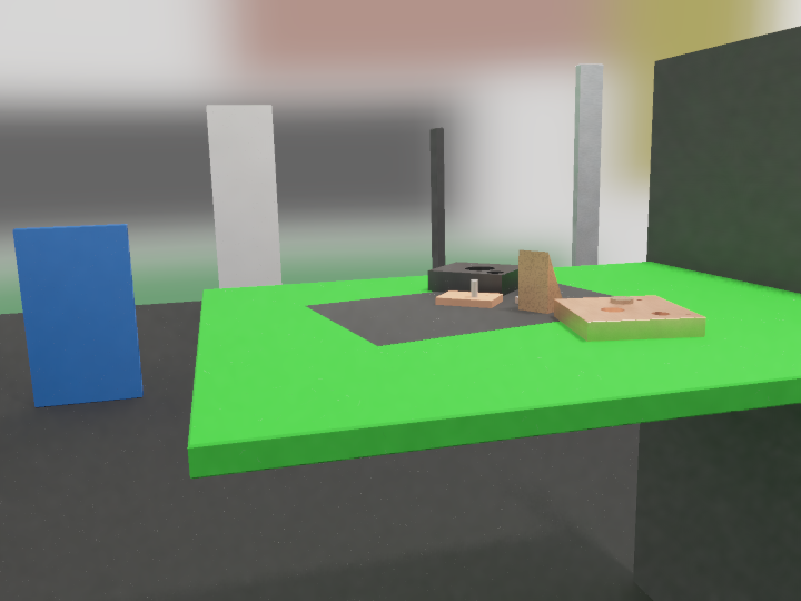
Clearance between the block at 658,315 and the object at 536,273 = 0.017 meters
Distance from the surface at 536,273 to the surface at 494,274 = 0.145 meters
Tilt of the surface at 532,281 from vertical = 0°
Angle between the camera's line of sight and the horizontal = 11°
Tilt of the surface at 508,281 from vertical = 0°
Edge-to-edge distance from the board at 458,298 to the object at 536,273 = 0.041 meters
